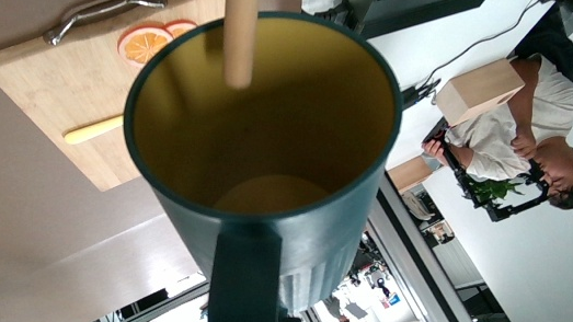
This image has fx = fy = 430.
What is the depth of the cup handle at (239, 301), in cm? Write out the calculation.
Real size ≈ 1.8 cm
Edge pixels: (209, 301), (277, 302)
Size in the image = √((277 − 209)² + (302 − 301)²) = 68 px
Depth = focal length × real size / size in the image = 430 × 1.8 / 68 = 11.4 cm
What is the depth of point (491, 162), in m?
1.80
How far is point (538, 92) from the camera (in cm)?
165.7
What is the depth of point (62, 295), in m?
1.12
